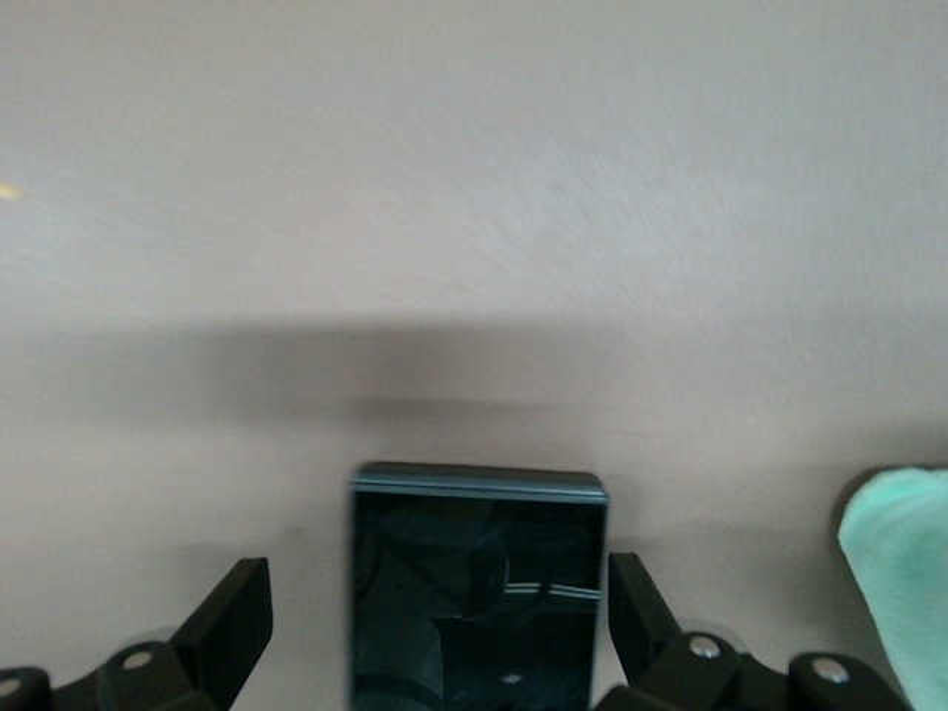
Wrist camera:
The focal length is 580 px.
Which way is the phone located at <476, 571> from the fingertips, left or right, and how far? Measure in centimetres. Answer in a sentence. I need to move sideways to line up with the phone located at <476, 571>, and the move is 1.0cm right.
